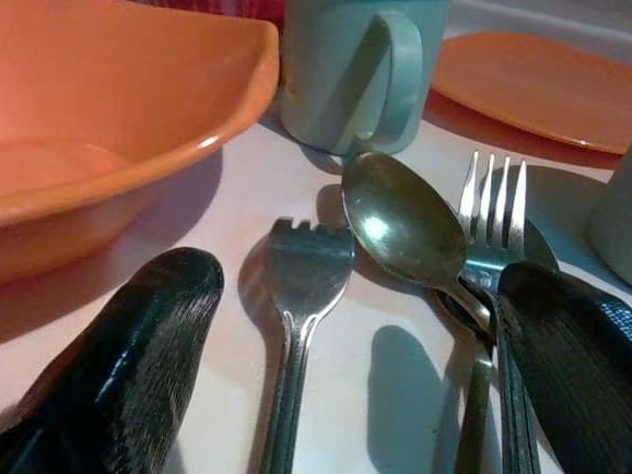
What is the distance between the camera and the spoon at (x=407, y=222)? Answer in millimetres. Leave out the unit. 154
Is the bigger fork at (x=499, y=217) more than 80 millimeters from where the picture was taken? yes
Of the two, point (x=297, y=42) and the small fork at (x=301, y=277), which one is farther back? point (x=297, y=42)
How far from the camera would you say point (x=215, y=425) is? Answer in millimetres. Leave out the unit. 108
